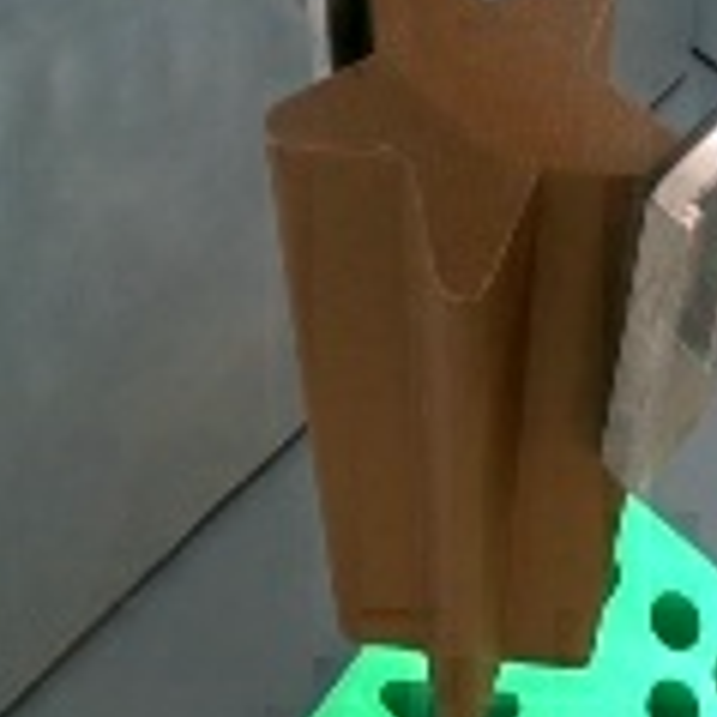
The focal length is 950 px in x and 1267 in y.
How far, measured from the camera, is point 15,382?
1.235 ft

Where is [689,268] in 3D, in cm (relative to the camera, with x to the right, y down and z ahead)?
(3.8, -0.8, 10.6)

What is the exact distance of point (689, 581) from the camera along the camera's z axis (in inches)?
15.42

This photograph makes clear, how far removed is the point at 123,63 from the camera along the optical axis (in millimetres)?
372

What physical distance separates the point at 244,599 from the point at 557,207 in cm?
35.5

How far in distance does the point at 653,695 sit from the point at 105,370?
25.0 cm

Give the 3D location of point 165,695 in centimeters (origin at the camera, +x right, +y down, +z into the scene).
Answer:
(-8.7, 11.5, 42.9)

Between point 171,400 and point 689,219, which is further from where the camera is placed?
point 171,400

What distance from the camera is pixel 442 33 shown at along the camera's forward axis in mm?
136

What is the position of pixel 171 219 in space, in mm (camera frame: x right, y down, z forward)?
(-77, -43, 410)

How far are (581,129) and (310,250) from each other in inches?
1.49

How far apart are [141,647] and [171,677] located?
1.9 cm

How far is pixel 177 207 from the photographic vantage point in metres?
0.41

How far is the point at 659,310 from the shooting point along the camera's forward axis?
0.11m

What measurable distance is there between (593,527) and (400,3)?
0.07 metres

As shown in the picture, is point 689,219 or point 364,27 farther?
point 364,27

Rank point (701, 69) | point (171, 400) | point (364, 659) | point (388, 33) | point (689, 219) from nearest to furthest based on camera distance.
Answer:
point (689, 219) < point (388, 33) < point (364, 659) < point (171, 400) < point (701, 69)

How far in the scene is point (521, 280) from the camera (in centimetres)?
12.2

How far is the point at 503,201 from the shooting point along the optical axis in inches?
4.65

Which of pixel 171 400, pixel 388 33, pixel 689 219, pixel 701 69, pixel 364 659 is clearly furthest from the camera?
pixel 701 69

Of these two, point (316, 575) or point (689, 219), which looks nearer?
point (689, 219)

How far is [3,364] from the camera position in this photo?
1.215ft

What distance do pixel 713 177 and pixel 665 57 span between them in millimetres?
575
